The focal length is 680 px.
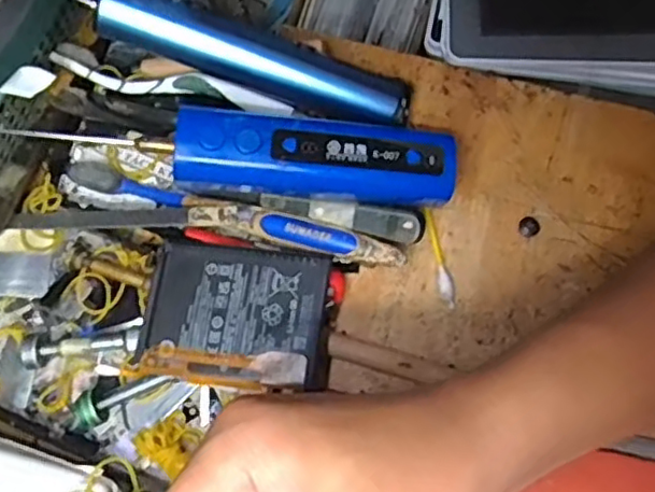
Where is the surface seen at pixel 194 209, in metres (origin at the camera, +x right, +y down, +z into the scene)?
(-0.066, -0.019, 0.348)

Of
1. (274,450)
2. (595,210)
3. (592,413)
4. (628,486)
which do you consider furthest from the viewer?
(595,210)

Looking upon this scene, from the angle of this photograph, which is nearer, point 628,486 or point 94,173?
point 628,486

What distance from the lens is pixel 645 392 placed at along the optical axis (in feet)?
0.810

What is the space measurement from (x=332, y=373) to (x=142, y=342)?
3.60 inches

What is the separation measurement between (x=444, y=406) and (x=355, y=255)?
116 mm

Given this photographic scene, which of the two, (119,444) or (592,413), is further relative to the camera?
(119,444)

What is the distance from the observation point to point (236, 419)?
22.7 cm

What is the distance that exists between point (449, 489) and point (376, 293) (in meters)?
0.148

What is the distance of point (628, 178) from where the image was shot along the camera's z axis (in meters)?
0.349

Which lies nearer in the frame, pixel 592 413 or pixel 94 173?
pixel 592 413

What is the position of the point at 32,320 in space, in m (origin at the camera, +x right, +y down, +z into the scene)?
(-0.146, 0.036, 0.357)

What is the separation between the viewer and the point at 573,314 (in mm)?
254

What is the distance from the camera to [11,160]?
1.163ft

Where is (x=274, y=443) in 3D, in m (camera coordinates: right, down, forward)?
(-0.016, 0.060, 0.218)

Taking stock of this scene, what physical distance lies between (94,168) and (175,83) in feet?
0.199

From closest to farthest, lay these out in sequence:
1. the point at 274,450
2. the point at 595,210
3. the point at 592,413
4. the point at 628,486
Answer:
the point at 274,450 → the point at 592,413 → the point at 628,486 → the point at 595,210

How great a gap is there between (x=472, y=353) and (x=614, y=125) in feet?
0.475

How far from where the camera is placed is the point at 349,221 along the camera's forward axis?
0.335 meters

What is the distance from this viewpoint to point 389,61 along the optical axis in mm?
378

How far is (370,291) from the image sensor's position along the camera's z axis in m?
0.352

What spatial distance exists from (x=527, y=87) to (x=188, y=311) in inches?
8.43

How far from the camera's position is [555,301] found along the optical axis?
0.339 m
